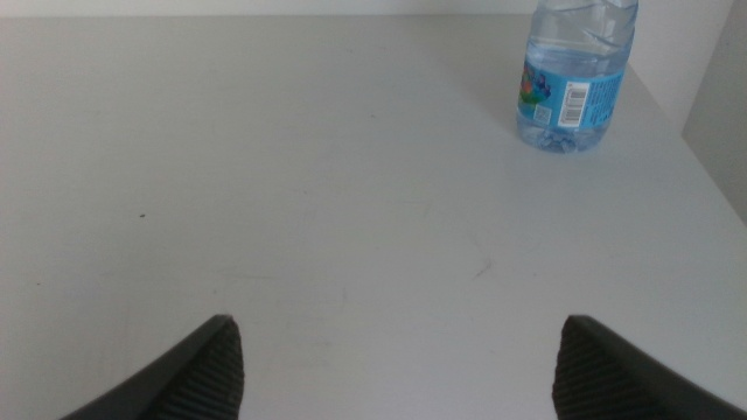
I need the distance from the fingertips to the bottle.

27.1 cm

